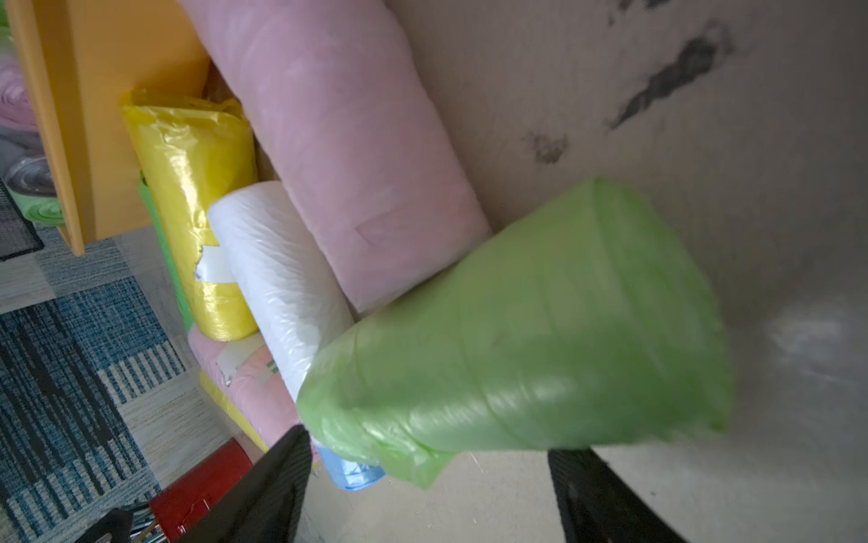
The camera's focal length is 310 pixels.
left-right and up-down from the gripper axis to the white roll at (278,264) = Left: 71 mm / up: 26 mm.
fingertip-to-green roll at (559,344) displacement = Right: 23 mm / up: 52 mm / back: 19 mm.
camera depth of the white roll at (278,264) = 142 mm.
